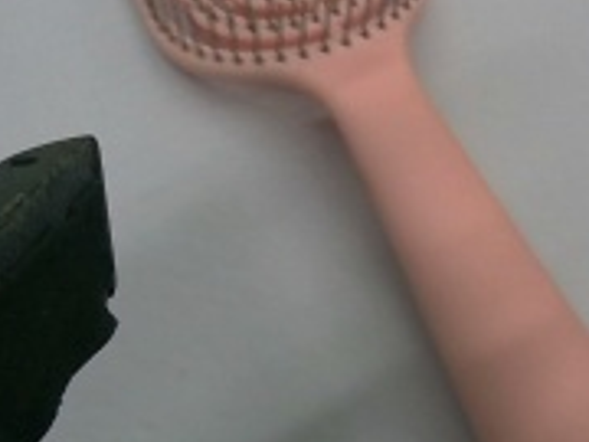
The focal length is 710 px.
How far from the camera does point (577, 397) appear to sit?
12.6cm

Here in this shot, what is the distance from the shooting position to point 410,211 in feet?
0.481

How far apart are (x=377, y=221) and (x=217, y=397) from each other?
0.053m

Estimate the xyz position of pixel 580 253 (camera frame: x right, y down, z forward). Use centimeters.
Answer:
(6.6, 0.7, 15.9)

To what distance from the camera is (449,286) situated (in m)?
0.139

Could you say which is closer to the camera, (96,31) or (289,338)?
(289,338)

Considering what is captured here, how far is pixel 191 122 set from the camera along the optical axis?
175 millimetres

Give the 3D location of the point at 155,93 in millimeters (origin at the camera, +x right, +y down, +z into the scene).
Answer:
(-34, -32, 179)

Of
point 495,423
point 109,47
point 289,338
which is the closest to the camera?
point 495,423

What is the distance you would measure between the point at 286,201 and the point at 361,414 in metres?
0.051

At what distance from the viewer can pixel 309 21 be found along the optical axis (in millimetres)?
173

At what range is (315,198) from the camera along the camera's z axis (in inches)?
6.54

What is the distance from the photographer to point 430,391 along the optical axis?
0.482ft

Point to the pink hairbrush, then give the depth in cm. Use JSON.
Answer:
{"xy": [420, 207], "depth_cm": 14.6}

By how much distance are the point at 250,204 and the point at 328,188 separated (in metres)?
0.019

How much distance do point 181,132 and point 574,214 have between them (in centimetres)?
9.6

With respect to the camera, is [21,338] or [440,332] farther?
[440,332]

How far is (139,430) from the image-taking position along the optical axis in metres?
0.146
